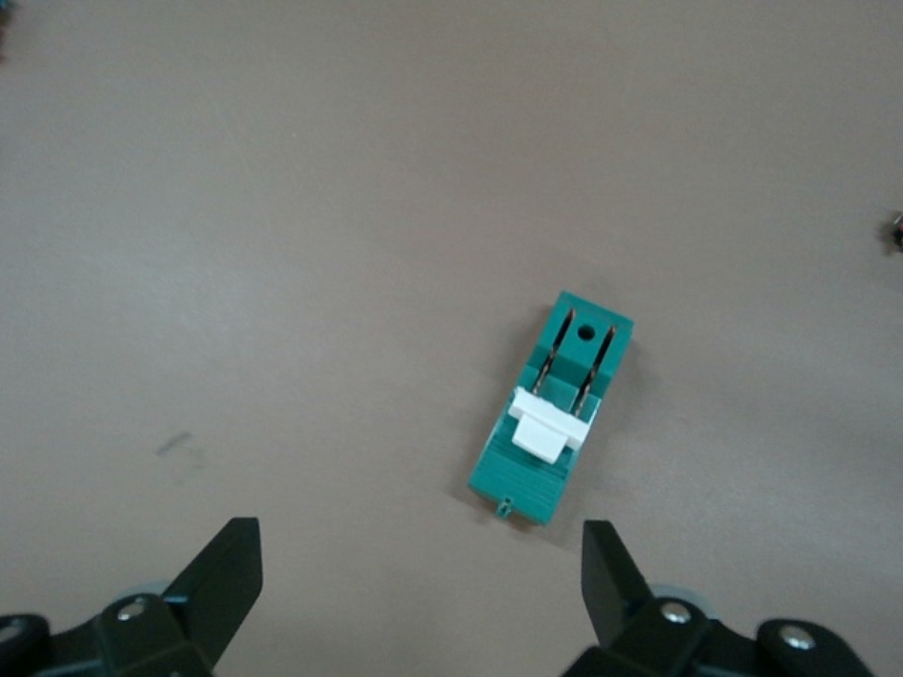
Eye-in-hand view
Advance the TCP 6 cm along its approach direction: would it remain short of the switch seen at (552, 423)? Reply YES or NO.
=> YES
